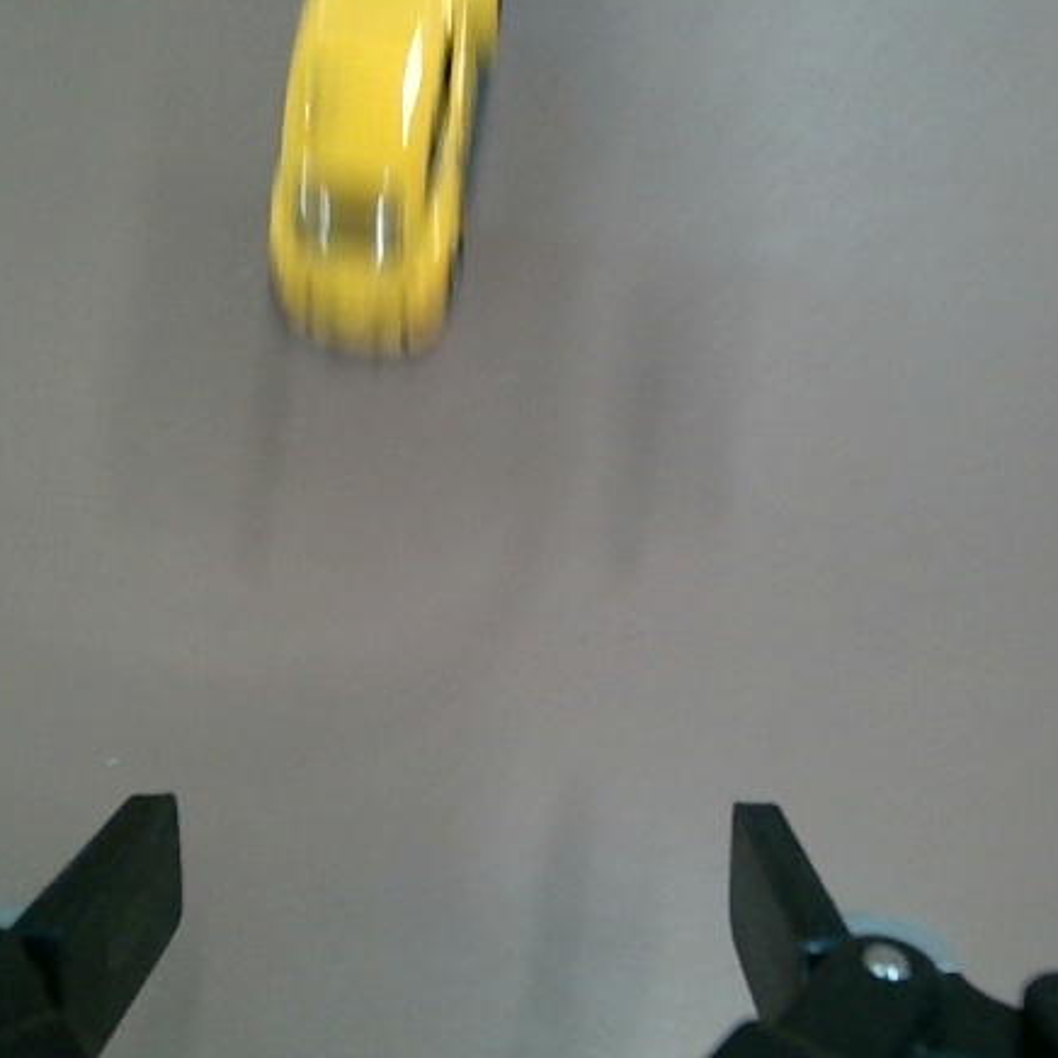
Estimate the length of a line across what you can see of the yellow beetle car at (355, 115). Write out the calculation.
Real span ~ 4.3 cm
Edge pixels: (286, 104), (471, 135)
Apparent span = sqrt((471 - 286)**2 + (135 - 104)**2) = 188 px
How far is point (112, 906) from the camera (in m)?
0.125
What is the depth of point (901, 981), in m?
0.100
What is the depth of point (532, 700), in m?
0.238
